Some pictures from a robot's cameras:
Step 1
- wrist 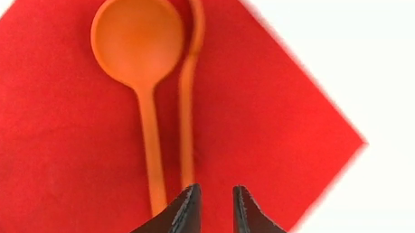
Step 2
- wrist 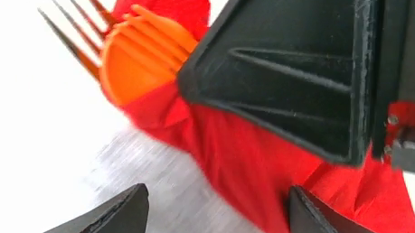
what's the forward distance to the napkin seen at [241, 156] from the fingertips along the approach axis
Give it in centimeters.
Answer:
1.6 cm
